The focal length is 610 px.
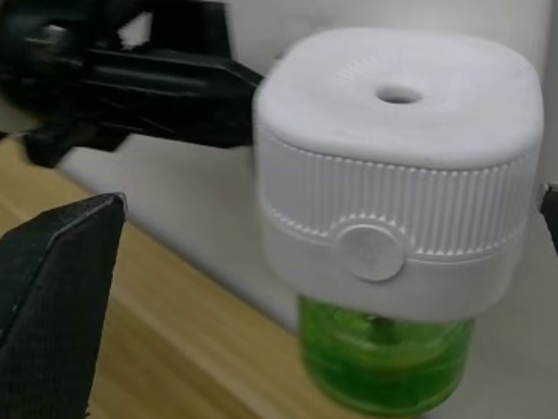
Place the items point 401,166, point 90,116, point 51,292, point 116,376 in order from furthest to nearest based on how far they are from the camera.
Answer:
point 116,376
point 90,116
point 401,166
point 51,292

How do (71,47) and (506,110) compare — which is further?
(71,47)

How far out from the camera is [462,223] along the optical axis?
11.3 cm

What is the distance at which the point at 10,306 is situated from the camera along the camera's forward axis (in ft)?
0.22

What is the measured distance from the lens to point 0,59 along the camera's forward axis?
0.604 ft

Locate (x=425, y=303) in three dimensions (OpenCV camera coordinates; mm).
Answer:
(30, 19, 124)

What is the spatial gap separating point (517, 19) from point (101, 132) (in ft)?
0.42

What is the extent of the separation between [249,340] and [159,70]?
26.7 cm

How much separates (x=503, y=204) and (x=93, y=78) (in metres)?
0.13

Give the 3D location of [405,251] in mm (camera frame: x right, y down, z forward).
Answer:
(24, 8, 117)

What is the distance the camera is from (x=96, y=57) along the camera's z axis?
0.594 ft

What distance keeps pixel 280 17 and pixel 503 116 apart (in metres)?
0.09

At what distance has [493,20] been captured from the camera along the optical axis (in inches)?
5.91

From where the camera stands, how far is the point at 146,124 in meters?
0.18

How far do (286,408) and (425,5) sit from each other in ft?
0.92

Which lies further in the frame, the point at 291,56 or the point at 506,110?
the point at 291,56

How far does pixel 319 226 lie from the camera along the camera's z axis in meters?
0.12

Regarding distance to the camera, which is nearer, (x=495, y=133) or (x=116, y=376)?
(x=495, y=133)

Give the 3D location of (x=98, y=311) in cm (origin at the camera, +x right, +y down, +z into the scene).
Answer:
(-2.7, 1.5, 9.2)

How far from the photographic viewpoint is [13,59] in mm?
182

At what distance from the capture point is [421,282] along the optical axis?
120 millimetres

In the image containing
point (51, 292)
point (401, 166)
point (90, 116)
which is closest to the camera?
point (51, 292)
